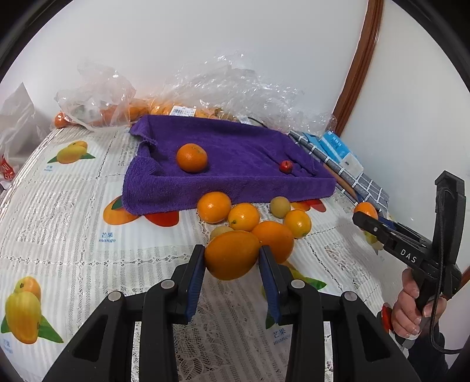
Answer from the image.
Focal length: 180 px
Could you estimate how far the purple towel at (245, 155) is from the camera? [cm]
Depth: 31.9cm.
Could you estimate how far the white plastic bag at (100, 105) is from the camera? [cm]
Depth: 19.8cm.
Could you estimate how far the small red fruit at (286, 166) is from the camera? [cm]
Depth: 31.1cm.
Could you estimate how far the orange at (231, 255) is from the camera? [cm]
Depth: 10.5cm.
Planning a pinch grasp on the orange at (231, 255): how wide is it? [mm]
36mm
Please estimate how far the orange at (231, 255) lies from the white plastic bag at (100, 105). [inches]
They're about 11.6in apart.
